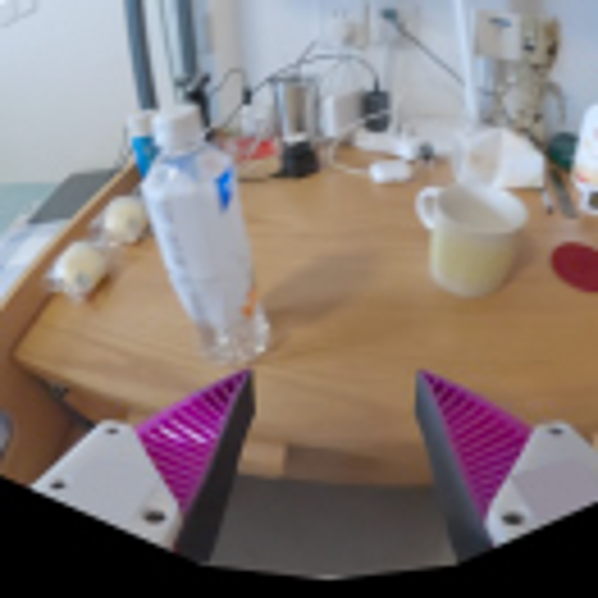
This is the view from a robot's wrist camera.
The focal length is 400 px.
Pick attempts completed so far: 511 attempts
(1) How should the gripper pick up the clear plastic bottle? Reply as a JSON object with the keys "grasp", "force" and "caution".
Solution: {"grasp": "close the fingers around the sides of the body", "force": "gentle to moderate", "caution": "thin plastic can crumple, so don't squeeze hard, and keep it upright"}
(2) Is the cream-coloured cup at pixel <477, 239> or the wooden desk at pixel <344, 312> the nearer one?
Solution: cream-coloured cup
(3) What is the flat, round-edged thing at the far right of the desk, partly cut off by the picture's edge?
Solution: A dark red disc, perhaps a coaster
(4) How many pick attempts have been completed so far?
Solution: 511 attempts
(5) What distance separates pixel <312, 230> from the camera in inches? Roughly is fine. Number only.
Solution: 18
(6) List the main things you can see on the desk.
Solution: Bottle, mug, two wrapped round items, red disc, cables, chargers, metal cup, figurine
